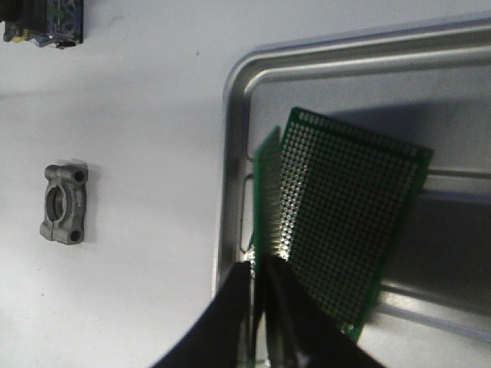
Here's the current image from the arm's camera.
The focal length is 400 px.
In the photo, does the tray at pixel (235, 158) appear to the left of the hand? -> Yes
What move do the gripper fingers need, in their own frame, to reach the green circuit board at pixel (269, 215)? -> Right 0.1 inches, up 0.7 inches, forward 0.6 inches
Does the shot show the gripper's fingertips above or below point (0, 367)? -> Above
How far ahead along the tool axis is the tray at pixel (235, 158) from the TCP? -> 3.2 inches
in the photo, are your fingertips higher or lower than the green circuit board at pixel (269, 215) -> Lower
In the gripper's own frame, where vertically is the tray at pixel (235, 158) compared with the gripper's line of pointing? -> Up 0.6 inches
